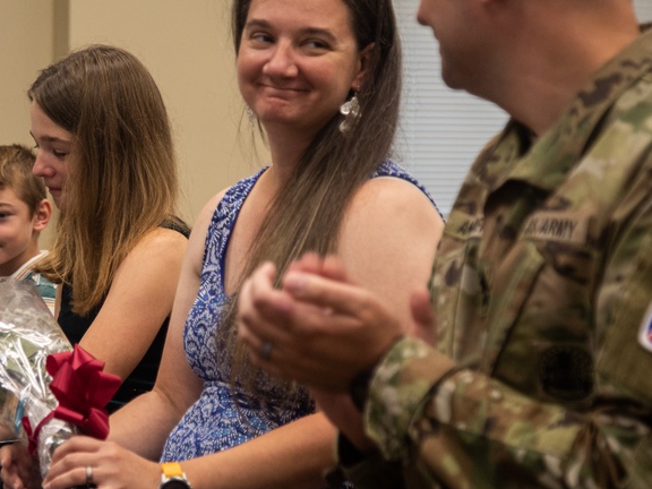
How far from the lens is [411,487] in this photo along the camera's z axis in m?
1.20

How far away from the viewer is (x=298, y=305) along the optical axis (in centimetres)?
110

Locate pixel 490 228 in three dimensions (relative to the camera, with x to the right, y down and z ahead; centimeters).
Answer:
(16, -2, 128)

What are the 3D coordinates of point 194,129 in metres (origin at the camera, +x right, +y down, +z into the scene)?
(-0.48, -0.42, 4.69)

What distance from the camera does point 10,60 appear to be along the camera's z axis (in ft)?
16.0

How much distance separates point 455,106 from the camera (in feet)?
18.0

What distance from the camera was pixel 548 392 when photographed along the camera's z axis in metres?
1.17

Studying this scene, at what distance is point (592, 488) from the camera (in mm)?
1052

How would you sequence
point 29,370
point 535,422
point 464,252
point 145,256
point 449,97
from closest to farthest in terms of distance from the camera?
point 535,422
point 464,252
point 29,370
point 145,256
point 449,97

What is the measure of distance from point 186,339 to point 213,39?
2.74m

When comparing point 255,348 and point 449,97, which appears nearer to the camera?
point 255,348

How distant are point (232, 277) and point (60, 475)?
44cm

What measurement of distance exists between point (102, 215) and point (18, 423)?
0.62 meters

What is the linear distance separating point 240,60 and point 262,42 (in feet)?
0.16

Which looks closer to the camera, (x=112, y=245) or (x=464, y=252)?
(x=464, y=252)

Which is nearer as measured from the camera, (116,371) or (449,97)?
(116,371)

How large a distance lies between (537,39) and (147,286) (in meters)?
1.33

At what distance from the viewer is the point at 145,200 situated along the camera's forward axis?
8.42ft

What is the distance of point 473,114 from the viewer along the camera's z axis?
5513mm

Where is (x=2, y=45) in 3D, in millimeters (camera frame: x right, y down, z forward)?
(-1242, -764, 4859)

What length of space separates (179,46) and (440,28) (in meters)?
3.45

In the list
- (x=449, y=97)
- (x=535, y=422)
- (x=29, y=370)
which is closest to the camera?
(x=535, y=422)

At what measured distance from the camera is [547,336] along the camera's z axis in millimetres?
1160
